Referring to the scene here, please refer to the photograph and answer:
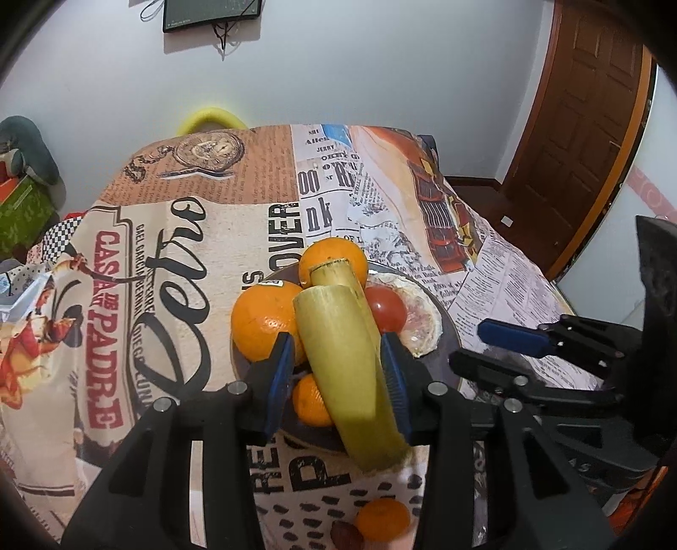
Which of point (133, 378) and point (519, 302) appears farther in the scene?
point (519, 302)

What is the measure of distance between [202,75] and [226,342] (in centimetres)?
114.2

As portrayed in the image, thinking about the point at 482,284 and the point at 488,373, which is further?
the point at 482,284

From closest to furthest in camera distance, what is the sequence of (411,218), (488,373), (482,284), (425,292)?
(488,373) < (425,292) < (482,284) < (411,218)

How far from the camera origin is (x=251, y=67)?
80.2 cm

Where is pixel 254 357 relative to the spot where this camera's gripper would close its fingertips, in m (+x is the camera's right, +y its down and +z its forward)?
(-0.057, 0.023, 0.033)

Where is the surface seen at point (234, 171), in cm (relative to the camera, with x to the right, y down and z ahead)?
(-16.5, -15.9, 36.4)

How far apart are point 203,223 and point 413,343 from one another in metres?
0.272

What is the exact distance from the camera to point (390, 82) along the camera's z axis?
1044mm

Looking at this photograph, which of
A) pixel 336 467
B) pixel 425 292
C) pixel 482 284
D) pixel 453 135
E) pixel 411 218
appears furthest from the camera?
pixel 453 135

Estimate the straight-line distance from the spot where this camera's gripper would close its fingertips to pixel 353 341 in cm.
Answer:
0.8

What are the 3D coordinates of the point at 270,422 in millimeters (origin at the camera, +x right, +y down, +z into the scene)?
(-22, 47, 70)

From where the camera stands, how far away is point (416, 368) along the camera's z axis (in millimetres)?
89

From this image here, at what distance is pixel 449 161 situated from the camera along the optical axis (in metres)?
1.573

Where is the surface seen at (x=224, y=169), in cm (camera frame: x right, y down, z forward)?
(-18.2, -16.4, 36.1)

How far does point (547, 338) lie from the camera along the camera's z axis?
12.0 cm

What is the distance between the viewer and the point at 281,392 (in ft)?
0.282

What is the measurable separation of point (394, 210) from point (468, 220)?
133 millimetres

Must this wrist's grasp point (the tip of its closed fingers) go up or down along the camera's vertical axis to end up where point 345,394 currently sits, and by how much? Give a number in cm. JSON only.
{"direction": "down", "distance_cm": 2.7}

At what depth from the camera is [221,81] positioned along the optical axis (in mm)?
798

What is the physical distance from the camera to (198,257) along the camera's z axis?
0.843 ft

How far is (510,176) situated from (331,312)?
2.246 m

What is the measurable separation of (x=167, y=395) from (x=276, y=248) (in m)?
0.196

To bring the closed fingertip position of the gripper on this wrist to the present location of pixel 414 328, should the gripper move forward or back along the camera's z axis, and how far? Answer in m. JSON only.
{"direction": "forward", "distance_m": 0.087}

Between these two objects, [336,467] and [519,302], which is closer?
[336,467]

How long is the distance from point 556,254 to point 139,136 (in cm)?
261.7

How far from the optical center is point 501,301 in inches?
10.36
